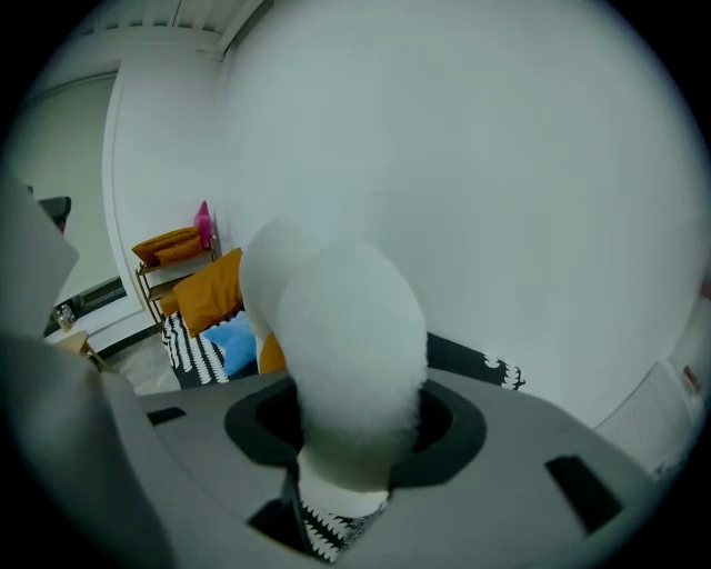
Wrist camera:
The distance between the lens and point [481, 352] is 39.1 cm.
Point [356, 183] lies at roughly 46.4 cm from the camera.
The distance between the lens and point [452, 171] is 31.1 cm.
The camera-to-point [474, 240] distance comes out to 33.6 cm.
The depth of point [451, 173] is 31.5 cm.
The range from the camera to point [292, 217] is 68.1 cm.
